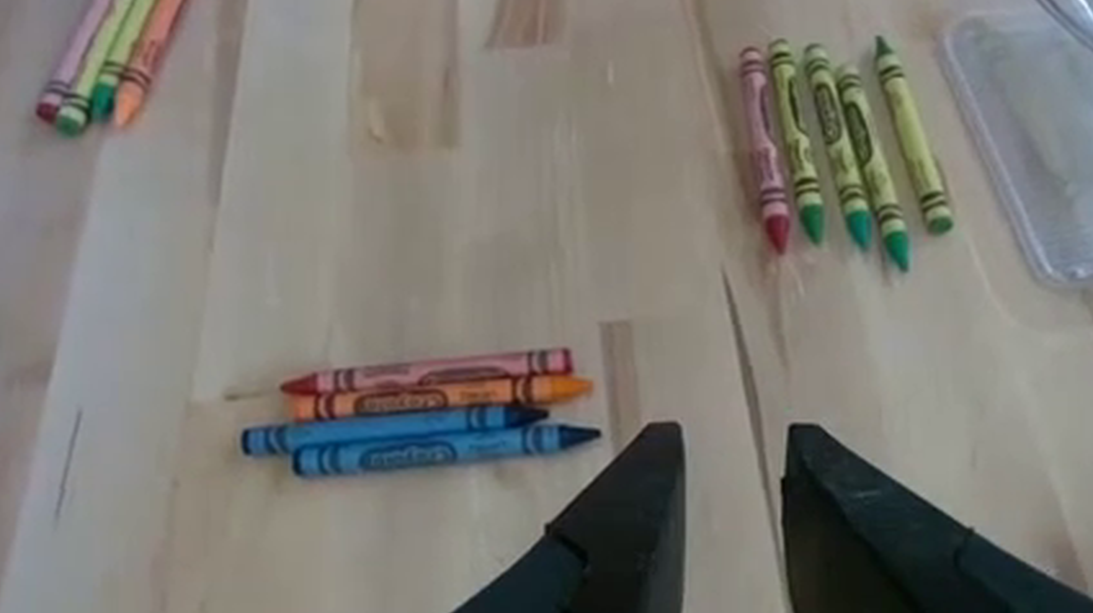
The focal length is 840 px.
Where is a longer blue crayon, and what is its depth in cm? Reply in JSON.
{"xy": [540, 439], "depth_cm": 25.5}
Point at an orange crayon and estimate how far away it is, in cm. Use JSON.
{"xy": [145, 63], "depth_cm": 32.5}
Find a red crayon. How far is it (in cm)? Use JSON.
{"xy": [547, 361], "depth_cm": 26.7}
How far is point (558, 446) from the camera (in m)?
0.255
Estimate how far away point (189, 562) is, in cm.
24.1
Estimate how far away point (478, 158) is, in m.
0.311
